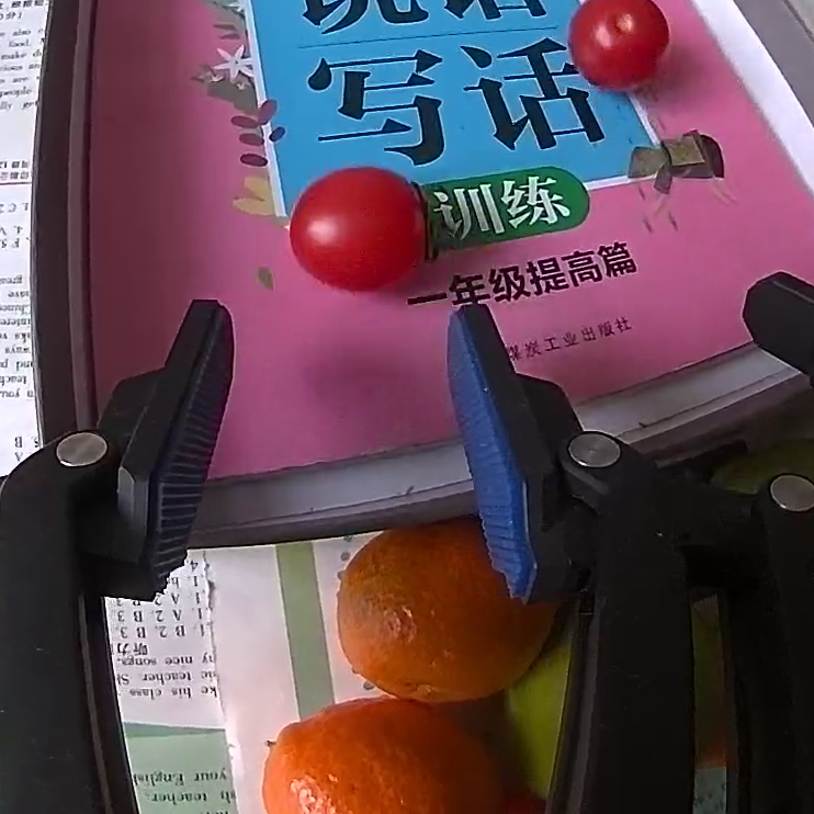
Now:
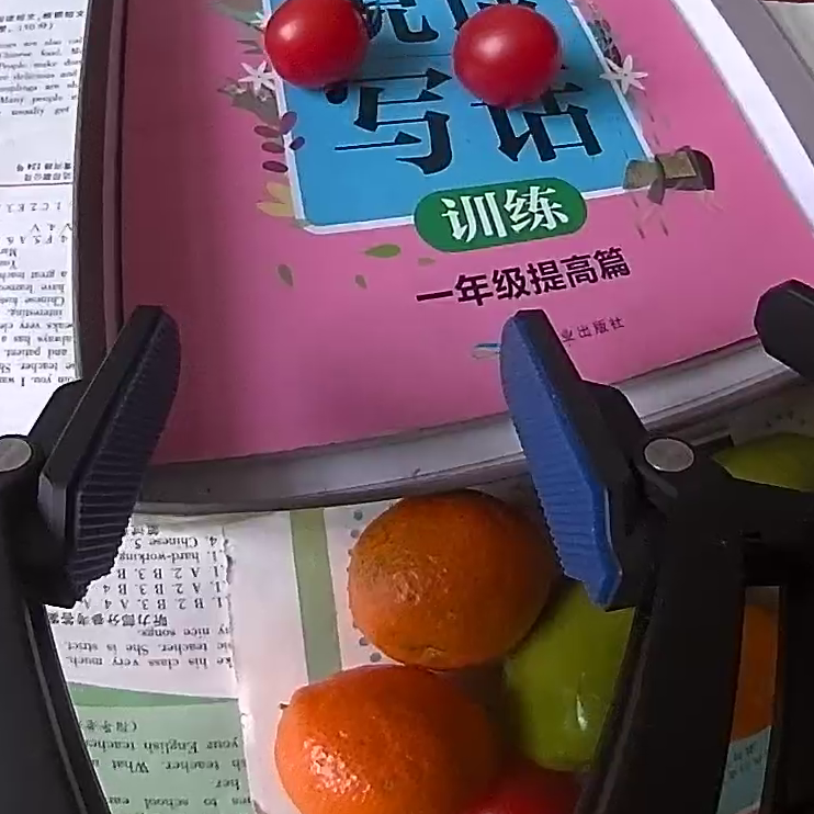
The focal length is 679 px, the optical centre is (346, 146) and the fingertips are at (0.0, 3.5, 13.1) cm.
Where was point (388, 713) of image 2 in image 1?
[380, 754]
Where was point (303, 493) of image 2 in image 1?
[289, 514]
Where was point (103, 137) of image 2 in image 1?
[69, 132]
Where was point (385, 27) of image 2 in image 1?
[371, 8]
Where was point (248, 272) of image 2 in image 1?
[225, 275]
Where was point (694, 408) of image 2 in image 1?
[710, 414]
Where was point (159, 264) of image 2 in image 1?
[129, 269]
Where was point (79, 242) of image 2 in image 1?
[43, 246]
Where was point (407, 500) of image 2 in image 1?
[398, 530]
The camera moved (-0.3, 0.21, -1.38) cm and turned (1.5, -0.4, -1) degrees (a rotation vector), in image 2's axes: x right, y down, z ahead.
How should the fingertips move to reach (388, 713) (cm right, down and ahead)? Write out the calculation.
Match in image 1: (380, 754)
Lens distortion: too large to triangulate
Depth: about 9.0 cm
Right of the camera: about 0.8 cm
Down from the camera: about 10.2 cm
Offset = (right, down, depth) - fingertips = (0.8, 10.2, 9.0) - (0.0, 3.5, 13.1) = (0.8, 6.7, -4.1) cm
Between the fingers? no
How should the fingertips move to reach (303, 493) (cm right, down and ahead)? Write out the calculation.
Match in image 1: (289, 514)
Lens distortion: too large to triangulate
Depth: about 12.3 cm
Right of the camera: about -0.9 cm
Down from the camera: about 6.9 cm
Offset = (right, down, depth) - fingertips = (-0.9, 6.9, 12.3) - (0.0, 3.5, 13.1) = (-0.9, 3.4, -0.8) cm
Between the fingers? no
